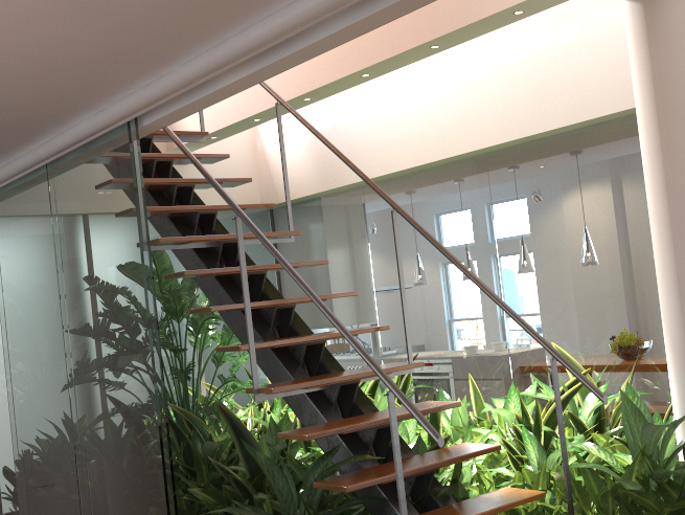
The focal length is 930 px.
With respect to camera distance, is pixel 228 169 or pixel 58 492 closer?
pixel 58 492

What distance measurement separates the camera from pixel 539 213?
526 cm

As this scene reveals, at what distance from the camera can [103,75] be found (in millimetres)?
3237

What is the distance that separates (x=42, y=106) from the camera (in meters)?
3.58

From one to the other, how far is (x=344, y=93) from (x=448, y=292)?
1.57 metres

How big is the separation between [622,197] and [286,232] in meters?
1.77

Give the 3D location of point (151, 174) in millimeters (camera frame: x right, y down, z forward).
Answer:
(-1001, -435, 4888)

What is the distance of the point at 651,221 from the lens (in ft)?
11.9

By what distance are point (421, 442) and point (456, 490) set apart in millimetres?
287

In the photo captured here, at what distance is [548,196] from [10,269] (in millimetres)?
2956

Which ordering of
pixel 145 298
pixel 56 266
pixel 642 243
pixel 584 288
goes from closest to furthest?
1. pixel 145 298
2. pixel 56 266
3. pixel 642 243
4. pixel 584 288

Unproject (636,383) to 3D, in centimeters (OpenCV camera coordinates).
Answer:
(154, 66, 481)

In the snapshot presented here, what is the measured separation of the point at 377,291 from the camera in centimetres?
645

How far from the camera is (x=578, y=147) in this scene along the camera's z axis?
501cm

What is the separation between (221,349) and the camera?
12.3ft

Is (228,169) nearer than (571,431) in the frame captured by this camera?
No

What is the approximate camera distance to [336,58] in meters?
5.18

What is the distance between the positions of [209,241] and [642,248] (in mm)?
2197

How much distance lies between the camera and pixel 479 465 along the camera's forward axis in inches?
168

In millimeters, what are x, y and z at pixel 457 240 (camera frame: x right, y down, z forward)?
(721, -108, 5794)

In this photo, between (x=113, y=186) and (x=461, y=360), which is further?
(x=461, y=360)

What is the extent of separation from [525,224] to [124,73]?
9.22 ft

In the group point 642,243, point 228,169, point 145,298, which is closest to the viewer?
point 145,298
